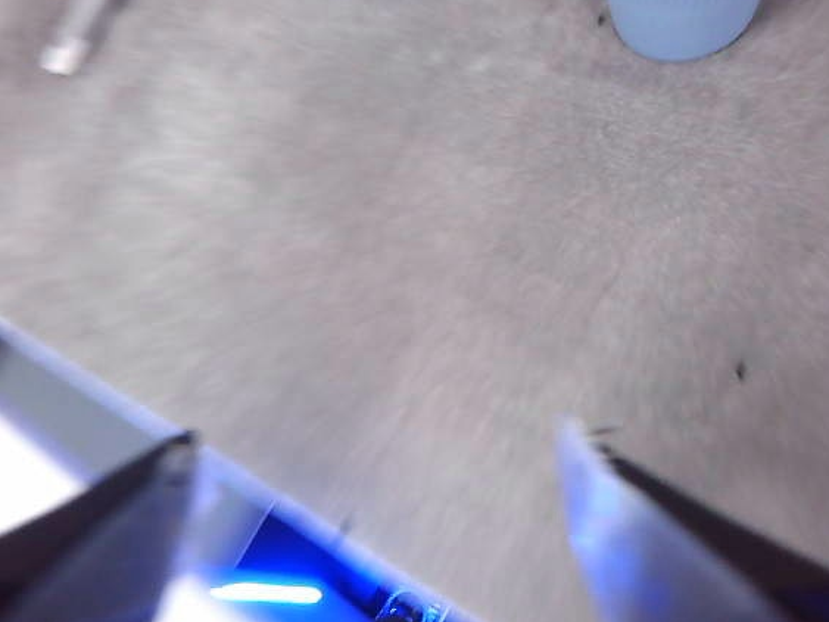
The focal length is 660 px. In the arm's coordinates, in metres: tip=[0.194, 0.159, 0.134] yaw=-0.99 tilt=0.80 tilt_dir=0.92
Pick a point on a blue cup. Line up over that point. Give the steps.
Blue cup: at (672, 14)
Going straight down, the gripper lands at: (496, 513)
Gap right in the image: about 0.081 m
Gap up in the image: about 0.173 m
Image right, in the arm's axes = (cos(yaw), sin(yaw)) = (cos(-0.99), sin(-0.99)) = (0.549, -0.836)
Image up, in the arm's axes = (-sin(yaw), cos(yaw)) = (0.836, 0.549)
Move = gap right * image right + gap up * image up = 0.081 * (0.549, -0.836) + 0.173 * (0.836, 0.549) = (0.189, 0.027) m
Goal = tip + move = (0.194, 0.159) + (0.189, 0.027) = (0.383, 0.186) m
Distance to move = sqrt(0.189^2 + 0.027^2) = 0.191 m
Lined up before moving (within 0.02 m)? 0.191 >= 0.02, so no
